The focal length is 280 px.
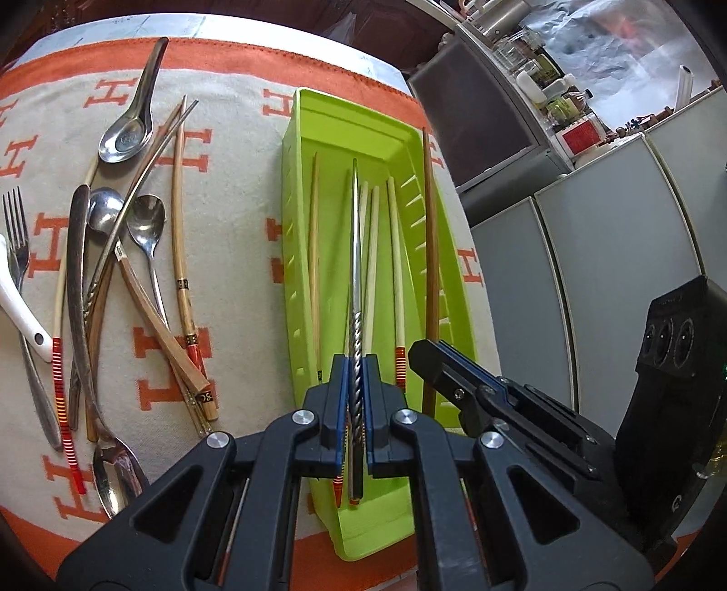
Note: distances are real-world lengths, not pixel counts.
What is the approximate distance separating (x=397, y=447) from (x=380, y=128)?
0.769 ft

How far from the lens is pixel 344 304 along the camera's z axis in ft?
0.608

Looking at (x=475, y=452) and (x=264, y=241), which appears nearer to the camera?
(x=475, y=452)

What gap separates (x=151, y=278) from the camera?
126 millimetres

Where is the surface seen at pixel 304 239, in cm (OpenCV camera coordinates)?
(-2.5, -2.2, 13.2)

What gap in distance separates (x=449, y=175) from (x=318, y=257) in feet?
0.730

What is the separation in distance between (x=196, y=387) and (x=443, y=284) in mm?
172

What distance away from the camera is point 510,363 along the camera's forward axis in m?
0.541

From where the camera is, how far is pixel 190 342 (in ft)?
0.411

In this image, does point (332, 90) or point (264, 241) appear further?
point (332, 90)

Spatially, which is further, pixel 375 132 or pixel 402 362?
pixel 375 132

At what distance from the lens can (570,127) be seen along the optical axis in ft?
1.677

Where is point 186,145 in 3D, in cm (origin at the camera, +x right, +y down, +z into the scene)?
(-12.3, -10.1, 15.7)

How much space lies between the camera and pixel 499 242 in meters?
0.599

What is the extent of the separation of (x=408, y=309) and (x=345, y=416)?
0.456 feet

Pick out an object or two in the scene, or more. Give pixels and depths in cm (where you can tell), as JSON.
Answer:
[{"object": "white spoon", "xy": [18, 309]}, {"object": "fork", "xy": [16, 227]}, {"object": "metal chopstick", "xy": [356, 255]}, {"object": "green tray", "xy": [300, 191], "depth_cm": 13.9}]

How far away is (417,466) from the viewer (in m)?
0.059

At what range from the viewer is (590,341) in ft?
1.300
